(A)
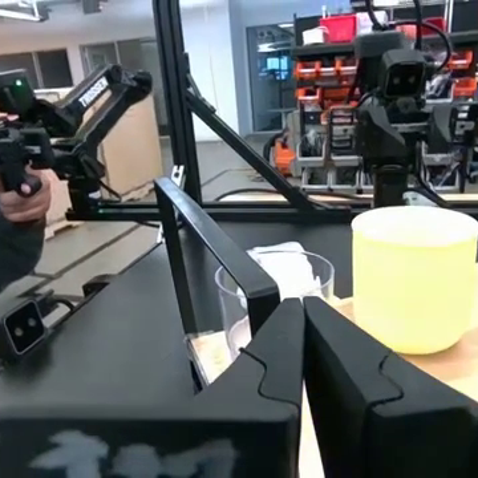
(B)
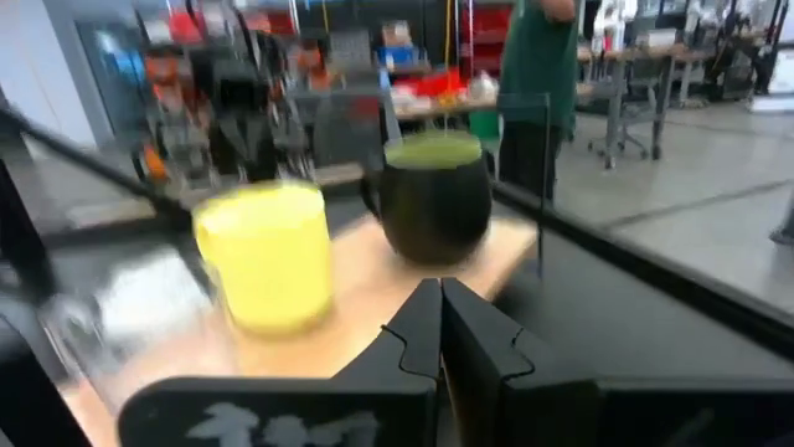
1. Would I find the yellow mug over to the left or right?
Left.
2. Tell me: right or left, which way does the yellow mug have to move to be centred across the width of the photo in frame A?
Left.
